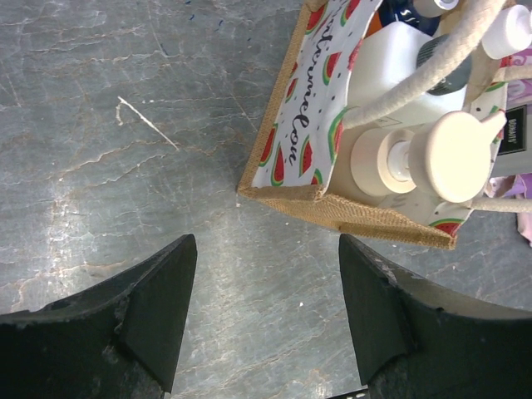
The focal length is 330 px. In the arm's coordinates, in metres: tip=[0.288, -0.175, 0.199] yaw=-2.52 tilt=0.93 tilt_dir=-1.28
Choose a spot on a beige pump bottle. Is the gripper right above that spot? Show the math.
Beige pump bottle: at (449, 154)
Where the gripper would land: (193, 215)
Error right in the image ≈ 0.092 m
Error up in the image ≈ 0.040 m
Image right, in the arm's axes = (cos(yaw), sin(yaw)) = (cos(-2.52), sin(-2.52)) = (-0.813, -0.582)
Image up, in the arm's axes = (-sin(yaw), cos(yaw)) = (0.582, -0.813)
Move = error right × image right + error up × image up = 0.092 × (-0.813, -0.582) + 0.040 × (0.582, -0.813) = (-0.052, -0.086) m
Target = tip + move = (0.288, -0.175) + (-0.052, -0.086) = (0.236, -0.261) m
Distance to move = √((-0.052)² + (-0.086)²) = 0.100 m
Lined up (within 0.02 m)? 0.100 ≥ 0.02, so no
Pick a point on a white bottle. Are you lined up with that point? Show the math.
White bottle: at (391, 58)
Where the gripper would land: (193, 215)
Error right in the image ≈ 0.094 m
Error up in the image ≈ 0.105 m
Image right, in the arm's axes = (cos(yaw), sin(yaw)) = (cos(-2.52), sin(-2.52)) = (-0.813, -0.582)
Image up, in the arm's axes = (-sin(yaw), cos(yaw)) = (0.582, -0.813)
Move = error right × image right + error up × image up = 0.094 × (-0.813, -0.582) + 0.105 × (0.582, -0.813) = (-0.015, -0.140) m
Target = tip + move = (0.288, -0.175) + (-0.015, -0.140) = (0.273, -0.315) m
Distance to move = √((-0.015)² + (-0.140)²) = 0.141 m
Lined up (within 0.02 m)? 0.141 ≥ 0.02, so no
